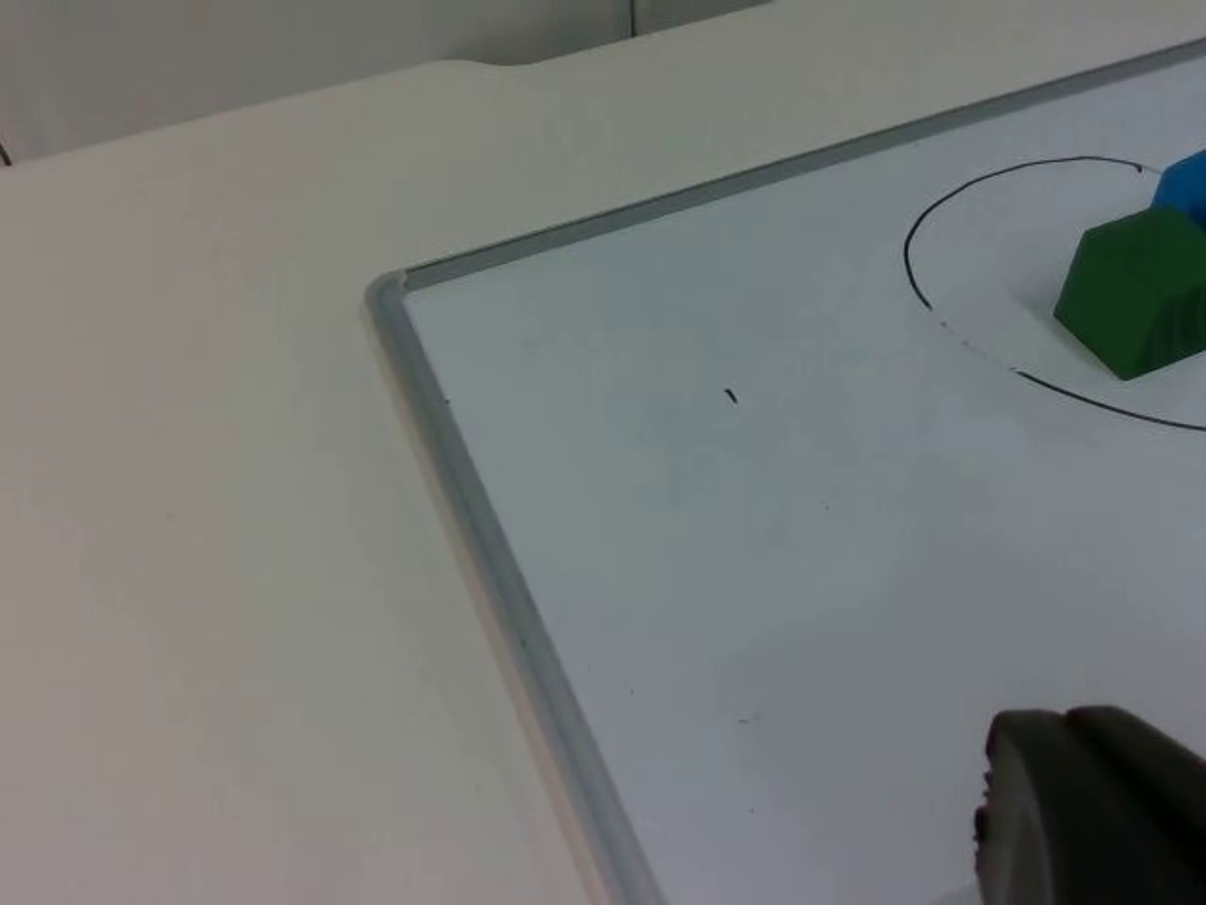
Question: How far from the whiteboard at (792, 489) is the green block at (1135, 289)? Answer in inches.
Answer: ~6.5 inches

